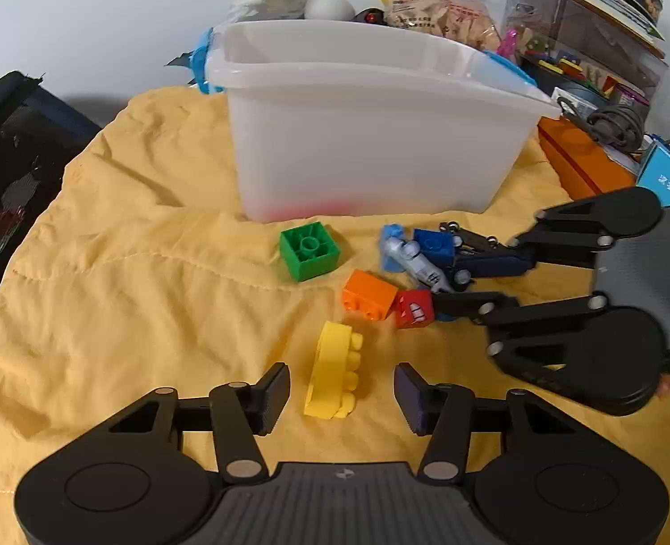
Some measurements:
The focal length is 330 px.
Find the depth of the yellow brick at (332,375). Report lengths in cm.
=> 16.8 cm
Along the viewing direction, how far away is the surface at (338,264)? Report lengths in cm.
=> 24.7 cm
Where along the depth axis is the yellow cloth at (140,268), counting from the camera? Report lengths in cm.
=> 22.0 cm
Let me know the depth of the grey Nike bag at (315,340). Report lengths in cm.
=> No grey Nike bag in view, so I can't say.
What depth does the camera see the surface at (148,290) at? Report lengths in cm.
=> 21.1 cm
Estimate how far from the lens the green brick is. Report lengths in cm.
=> 23.2 cm
